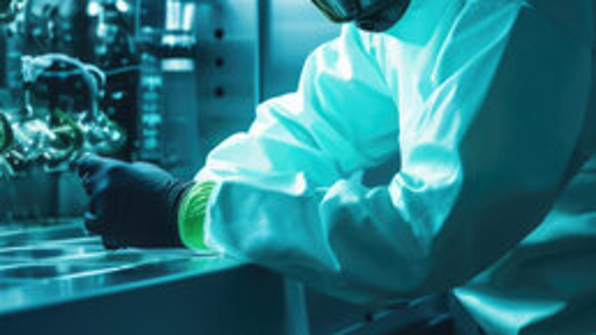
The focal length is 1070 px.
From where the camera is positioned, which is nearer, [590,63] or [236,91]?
[590,63]

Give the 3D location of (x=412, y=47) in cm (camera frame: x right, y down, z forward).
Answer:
(16, -16, 145)

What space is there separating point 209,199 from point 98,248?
284 mm

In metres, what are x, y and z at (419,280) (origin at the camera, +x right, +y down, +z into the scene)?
(0.14, 0.13, 1.21)

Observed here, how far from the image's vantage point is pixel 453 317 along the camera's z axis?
6.89ft

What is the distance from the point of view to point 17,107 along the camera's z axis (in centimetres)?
176

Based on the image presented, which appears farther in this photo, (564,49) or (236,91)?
(236,91)

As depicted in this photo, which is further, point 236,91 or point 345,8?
point 236,91

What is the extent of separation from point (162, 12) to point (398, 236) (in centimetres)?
86

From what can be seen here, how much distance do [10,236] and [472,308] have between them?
71 centimetres

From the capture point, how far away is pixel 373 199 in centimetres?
122

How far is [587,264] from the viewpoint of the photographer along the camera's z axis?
1416mm

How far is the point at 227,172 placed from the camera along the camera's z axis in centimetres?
155

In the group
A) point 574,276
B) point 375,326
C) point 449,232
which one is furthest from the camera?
point 375,326

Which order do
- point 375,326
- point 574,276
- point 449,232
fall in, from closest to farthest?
point 449,232, point 574,276, point 375,326

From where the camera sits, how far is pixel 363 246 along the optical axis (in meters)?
1.21

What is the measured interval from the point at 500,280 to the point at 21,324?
0.73 m

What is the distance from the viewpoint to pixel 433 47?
1395 millimetres

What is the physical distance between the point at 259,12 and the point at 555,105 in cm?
79

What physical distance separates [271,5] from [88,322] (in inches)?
38.0

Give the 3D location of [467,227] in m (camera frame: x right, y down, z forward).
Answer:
(0.19, 0.07, 1.19)

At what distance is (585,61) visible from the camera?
123 centimetres

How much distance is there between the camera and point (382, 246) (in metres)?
1.20
